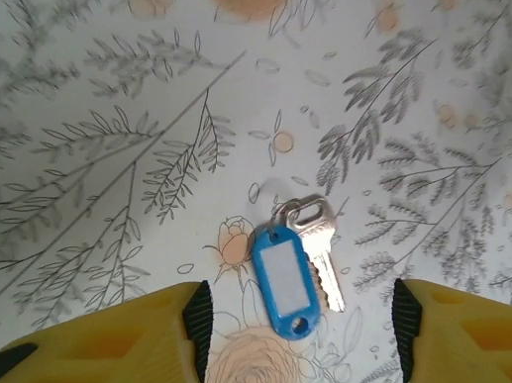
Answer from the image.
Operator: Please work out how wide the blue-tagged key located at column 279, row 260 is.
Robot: Side to side, the width of the blue-tagged key located at column 279, row 260 is about 22 mm.
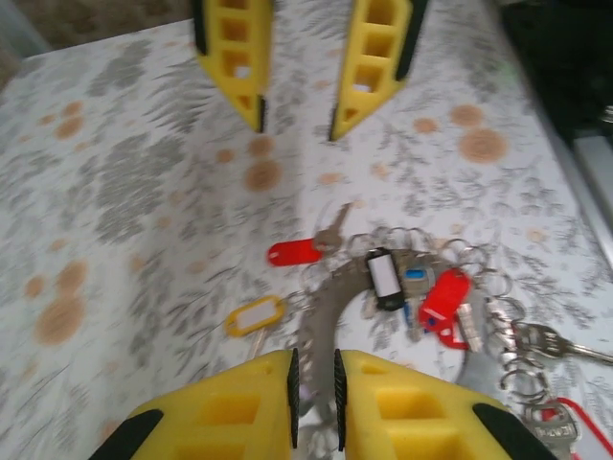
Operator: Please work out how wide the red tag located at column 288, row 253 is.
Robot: Side to side, the width of the red tag located at column 288, row 253 is about 21 mm.
